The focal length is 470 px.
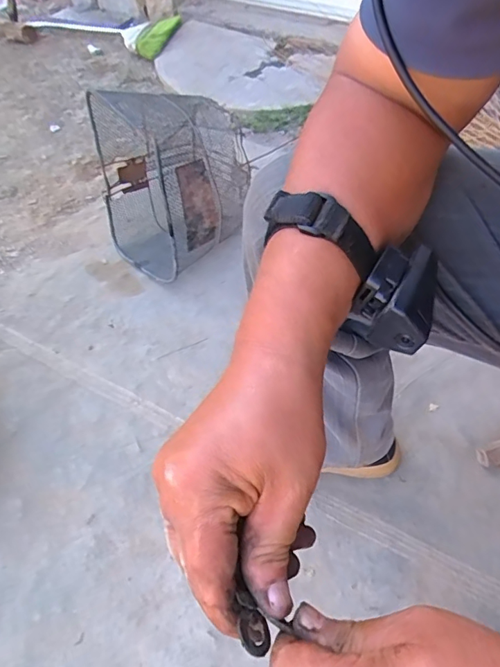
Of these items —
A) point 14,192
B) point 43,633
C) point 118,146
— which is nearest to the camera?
point 43,633

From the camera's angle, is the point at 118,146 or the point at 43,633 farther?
the point at 118,146

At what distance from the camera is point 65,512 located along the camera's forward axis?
27.45 inches

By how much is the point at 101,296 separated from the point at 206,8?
4.060 feet

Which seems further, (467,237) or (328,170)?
(467,237)

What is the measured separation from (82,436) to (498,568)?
0.643 meters

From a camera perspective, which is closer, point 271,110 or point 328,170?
point 328,170

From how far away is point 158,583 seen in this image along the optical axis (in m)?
0.628

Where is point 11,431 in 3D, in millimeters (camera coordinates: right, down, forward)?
(-380, 159, 783)

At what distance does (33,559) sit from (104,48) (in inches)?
64.71

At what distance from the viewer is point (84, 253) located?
1080 millimetres

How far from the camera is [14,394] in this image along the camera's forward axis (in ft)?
2.754

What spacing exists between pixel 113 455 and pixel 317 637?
1.982 ft

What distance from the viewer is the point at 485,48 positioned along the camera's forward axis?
218mm

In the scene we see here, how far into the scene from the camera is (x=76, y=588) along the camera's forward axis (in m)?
0.627

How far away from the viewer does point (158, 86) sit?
1.550 meters

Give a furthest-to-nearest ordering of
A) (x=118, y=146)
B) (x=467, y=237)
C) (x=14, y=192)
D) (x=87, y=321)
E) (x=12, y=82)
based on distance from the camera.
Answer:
(x=12, y=82) > (x=118, y=146) > (x=14, y=192) > (x=87, y=321) > (x=467, y=237)

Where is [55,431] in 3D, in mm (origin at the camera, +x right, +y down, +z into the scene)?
(-309, 161, 777)

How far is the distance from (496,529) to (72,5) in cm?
213.4

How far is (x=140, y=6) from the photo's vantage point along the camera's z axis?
1698 mm

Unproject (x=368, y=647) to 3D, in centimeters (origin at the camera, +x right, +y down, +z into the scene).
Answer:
(4.9, 12.9, 18.3)

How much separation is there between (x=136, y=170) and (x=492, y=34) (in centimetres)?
88.8

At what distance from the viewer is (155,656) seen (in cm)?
57.3
